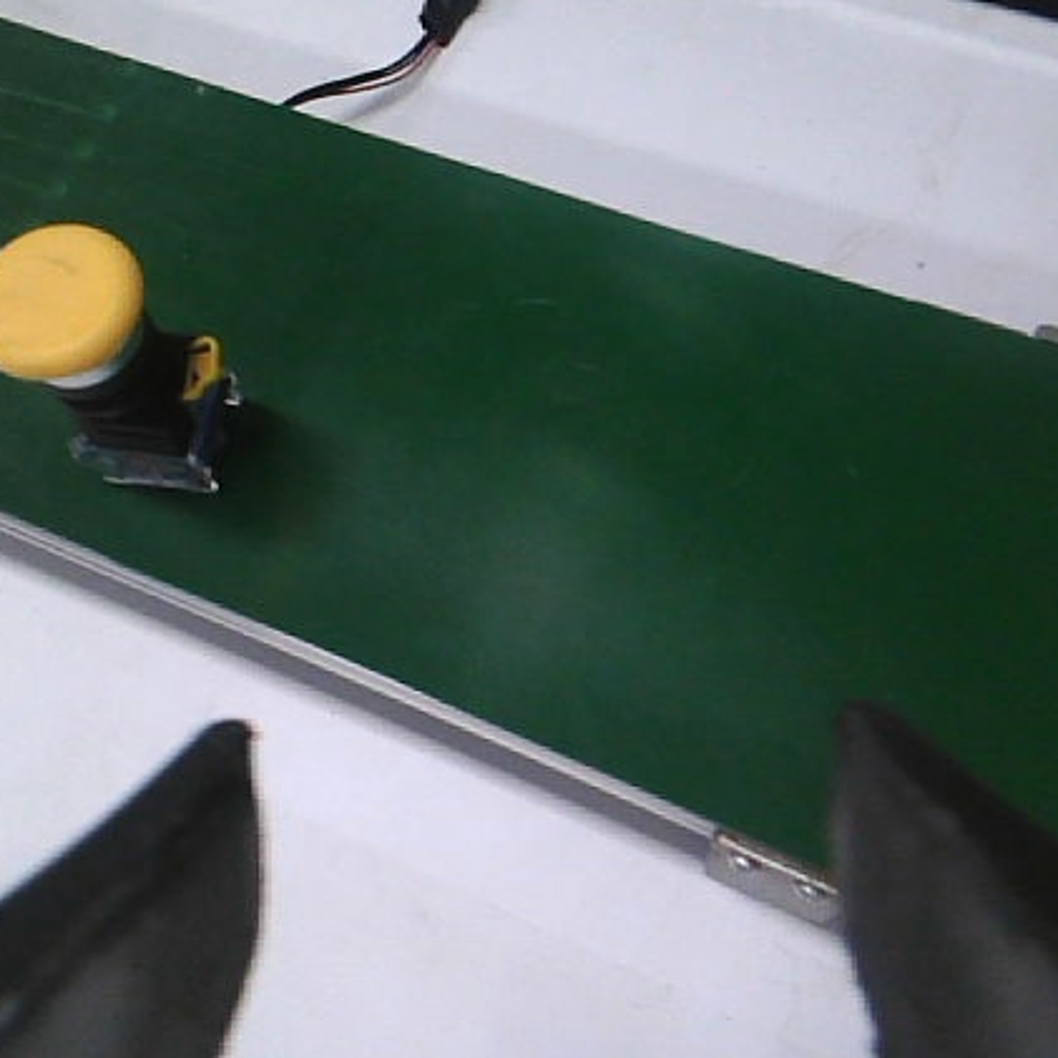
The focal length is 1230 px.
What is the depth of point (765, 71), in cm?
45.9
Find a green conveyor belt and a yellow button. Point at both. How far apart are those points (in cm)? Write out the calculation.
Green conveyor belt: pixel (642, 491), depth ~ 31.6 cm
Yellow button: pixel (56, 302), depth ~ 25.7 cm
Offset across the image ~ 13.2 cm
Depth offset = 31.6 - 25.7 = 5.9 cm
Straight-line distance = sqrt(offset across the image**2 + depth offset**2) = sqrt(13.2**2 + 5.9**2) = 14.5 cm
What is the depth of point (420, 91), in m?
0.469
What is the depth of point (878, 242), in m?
0.420
